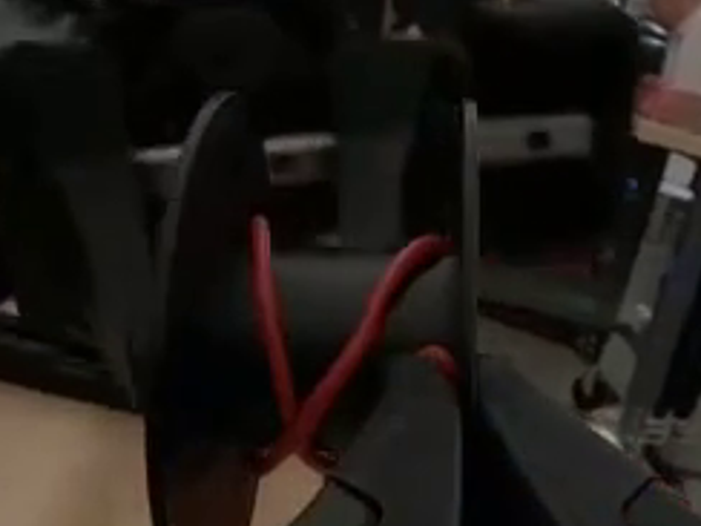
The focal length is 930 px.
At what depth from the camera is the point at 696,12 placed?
259.8cm

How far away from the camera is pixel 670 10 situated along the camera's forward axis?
8.815 ft

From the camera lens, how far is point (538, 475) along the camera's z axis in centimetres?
7.2

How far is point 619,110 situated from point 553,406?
141 mm

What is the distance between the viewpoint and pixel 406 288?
12.7cm

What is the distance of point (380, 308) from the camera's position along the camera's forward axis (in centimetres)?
12.6

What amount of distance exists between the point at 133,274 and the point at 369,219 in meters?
0.045

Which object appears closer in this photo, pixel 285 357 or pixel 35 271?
pixel 285 357

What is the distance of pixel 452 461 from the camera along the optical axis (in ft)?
0.248

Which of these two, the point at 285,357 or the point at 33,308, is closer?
the point at 285,357

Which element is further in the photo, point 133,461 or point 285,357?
point 133,461

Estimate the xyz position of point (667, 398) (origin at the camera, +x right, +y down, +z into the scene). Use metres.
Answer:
(0.936, 0.397, 2.727)

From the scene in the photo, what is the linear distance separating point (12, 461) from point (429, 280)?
0.478 m

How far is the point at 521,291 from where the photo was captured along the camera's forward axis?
310.0 centimetres

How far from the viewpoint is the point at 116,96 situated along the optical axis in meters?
0.184

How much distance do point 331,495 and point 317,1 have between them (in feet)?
0.550

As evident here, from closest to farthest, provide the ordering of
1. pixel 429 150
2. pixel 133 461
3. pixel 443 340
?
pixel 443 340, pixel 429 150, pixel 133 461

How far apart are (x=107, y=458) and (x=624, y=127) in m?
0.442

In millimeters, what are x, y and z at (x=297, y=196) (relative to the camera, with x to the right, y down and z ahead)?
(-12, -15, 209)

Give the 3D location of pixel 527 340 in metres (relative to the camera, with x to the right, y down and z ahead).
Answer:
(0.633, 0.277, 3.328)

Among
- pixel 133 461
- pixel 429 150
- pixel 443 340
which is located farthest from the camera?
pixel 133 461

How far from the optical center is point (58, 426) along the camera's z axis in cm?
59.4
